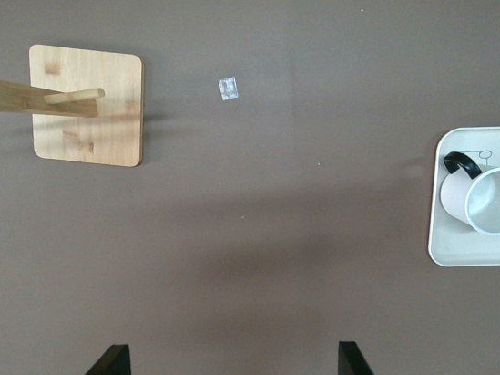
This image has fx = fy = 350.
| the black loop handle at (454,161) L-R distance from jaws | right by 28.1 cm |
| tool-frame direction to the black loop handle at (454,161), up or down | up |
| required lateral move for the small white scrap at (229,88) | left |
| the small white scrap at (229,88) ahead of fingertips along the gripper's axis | 37.4 cm |
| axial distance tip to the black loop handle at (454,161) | 33.2 cm |
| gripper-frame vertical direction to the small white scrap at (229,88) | up |
